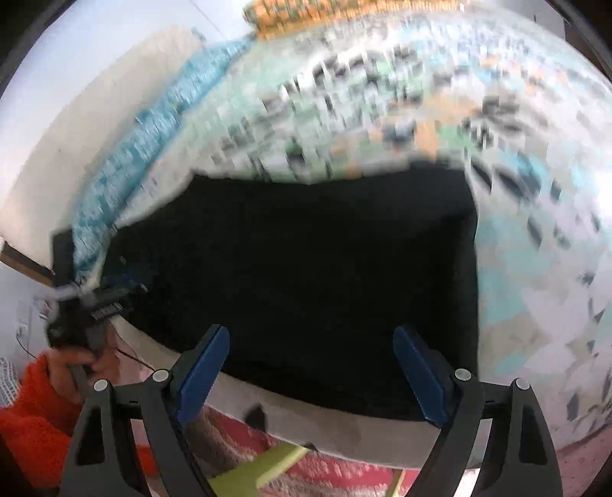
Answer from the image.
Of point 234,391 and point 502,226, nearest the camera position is point 502,226.
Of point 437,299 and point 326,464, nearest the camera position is point 437,299.
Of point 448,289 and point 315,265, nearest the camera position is point 448,289.
